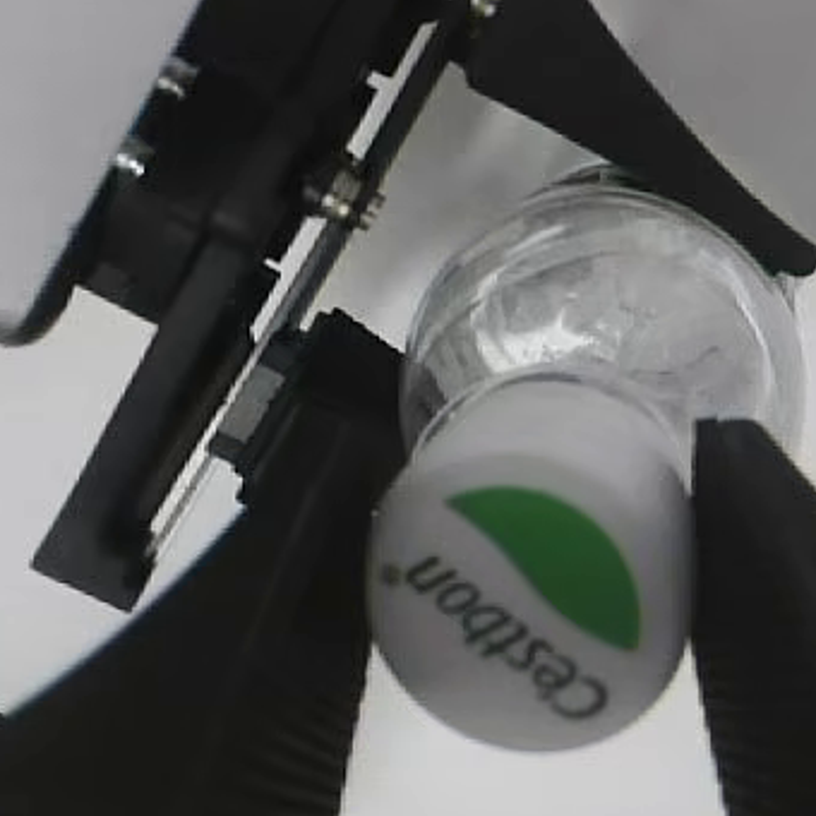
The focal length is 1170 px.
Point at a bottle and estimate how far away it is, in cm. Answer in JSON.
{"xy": [603, 320], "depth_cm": 15.7}
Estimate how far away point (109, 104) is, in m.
0.109
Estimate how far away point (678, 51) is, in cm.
28.0
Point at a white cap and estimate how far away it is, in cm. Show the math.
Pixel: (529, 582)
Edge pixels: (531, 378), (531, 750)
Size in pixels = 750 - 378 = 372 px
Physical size ~ 3.4 cm
Distance = focal length * physical size / size in pixels = 1170 * 3.4 / 372 = 10.7 cm
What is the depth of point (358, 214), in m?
0.172
